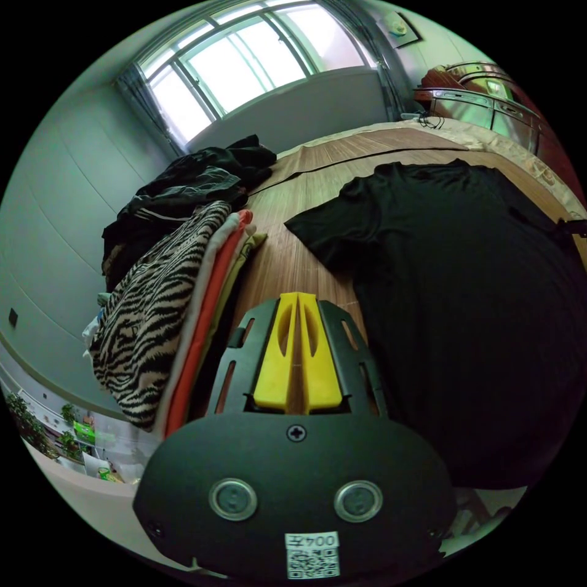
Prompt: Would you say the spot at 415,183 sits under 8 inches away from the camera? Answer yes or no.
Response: no

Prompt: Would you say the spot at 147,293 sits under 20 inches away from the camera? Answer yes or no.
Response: yes

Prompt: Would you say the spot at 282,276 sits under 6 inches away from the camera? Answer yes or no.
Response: no

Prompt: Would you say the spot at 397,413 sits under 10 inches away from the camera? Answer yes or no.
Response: yes

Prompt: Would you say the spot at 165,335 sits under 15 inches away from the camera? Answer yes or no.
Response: yes

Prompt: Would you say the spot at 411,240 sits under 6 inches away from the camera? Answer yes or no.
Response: no

